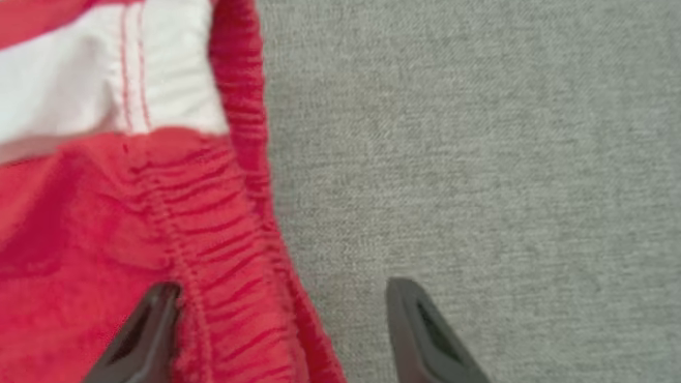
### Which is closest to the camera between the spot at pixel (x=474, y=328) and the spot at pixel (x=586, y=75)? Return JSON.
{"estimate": "spot at pixel (x=474, y=328)"}

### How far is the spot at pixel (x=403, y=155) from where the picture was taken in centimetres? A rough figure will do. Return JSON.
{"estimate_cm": 13}

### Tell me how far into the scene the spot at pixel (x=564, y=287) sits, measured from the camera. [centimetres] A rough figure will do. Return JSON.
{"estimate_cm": 13}

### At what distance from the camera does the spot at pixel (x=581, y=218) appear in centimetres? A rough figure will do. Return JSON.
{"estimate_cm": 13}

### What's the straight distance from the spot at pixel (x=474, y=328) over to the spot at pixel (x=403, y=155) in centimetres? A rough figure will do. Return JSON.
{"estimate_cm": 5}

